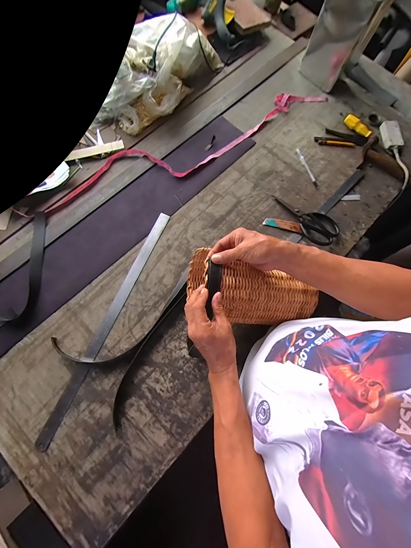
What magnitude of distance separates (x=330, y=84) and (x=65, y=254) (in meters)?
1.048

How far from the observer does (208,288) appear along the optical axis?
1.231 feet

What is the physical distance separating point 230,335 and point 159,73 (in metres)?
0.778

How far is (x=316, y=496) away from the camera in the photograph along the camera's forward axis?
0.582 ft

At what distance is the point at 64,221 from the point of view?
0.626 metres

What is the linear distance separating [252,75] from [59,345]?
3.534 feet

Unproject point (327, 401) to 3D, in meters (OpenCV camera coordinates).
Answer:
(0.129, 0.134, 0.228)

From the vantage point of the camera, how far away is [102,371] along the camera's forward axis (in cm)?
53.0

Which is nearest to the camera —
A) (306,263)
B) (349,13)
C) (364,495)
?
(364,495)

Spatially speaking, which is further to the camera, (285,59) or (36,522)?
(285,59)

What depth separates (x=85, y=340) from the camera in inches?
21.64

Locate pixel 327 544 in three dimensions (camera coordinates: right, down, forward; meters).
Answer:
(0.089, 0.198, 0.158)

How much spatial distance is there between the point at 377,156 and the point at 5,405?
1.269 meters

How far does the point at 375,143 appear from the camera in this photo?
2.342 ft

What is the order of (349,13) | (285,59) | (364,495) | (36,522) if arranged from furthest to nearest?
(285,59)
(349,13)
(36,522)
(364,495)

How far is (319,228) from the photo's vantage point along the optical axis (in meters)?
0.637

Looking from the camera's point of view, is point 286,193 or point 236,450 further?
point 286,193

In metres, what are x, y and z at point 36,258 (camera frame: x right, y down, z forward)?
(-0.450, -0.040, 0.580)

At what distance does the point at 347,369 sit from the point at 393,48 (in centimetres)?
190.9

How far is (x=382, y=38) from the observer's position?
1.204 meters

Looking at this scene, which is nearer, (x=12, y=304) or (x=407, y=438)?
(x=407, y=438)

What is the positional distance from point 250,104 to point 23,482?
48.52 inches

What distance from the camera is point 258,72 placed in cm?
79.4
